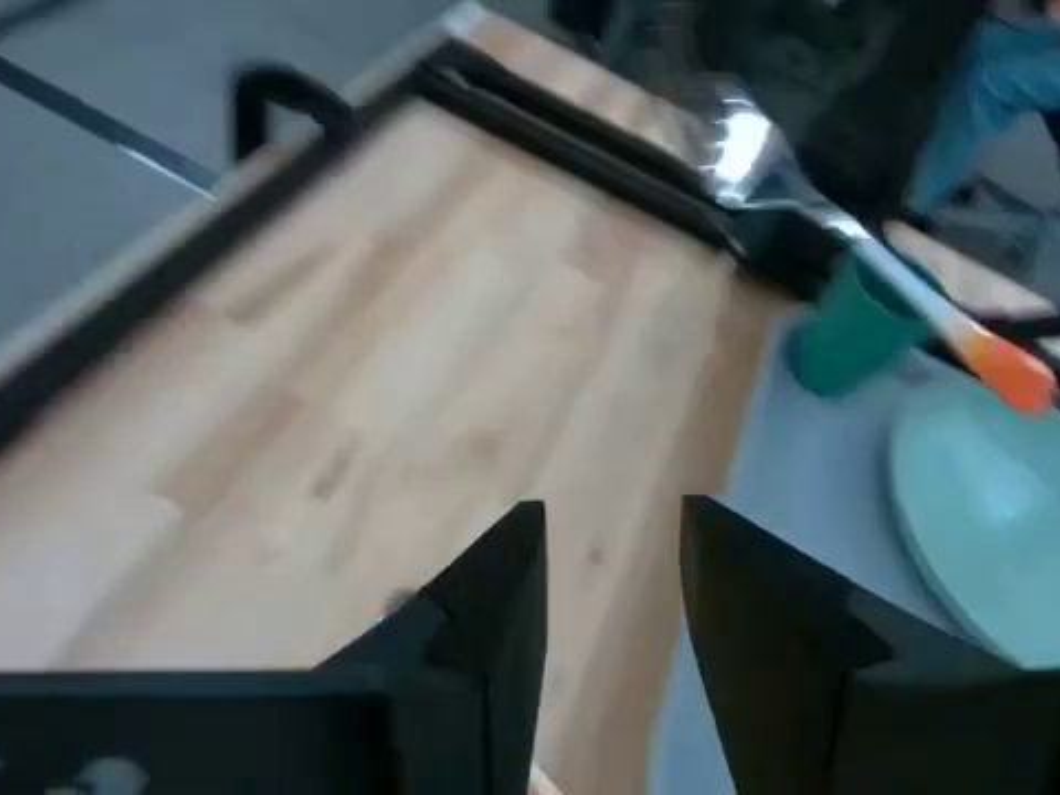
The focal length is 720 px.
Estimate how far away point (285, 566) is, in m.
0.370
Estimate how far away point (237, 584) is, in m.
0.358
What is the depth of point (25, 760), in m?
0.037
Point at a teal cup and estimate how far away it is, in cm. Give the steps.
Pixel: (860, 332)
Edges: (801, 383), (893, 291)
Size in pixels = √((893 - 801)² + (383 - 291)²) = 130 px
Real size ≈ 9.3 cm
Distance = focal length · real size / size in pixels = 720 · 9.3 / 130 = 51.5 cm
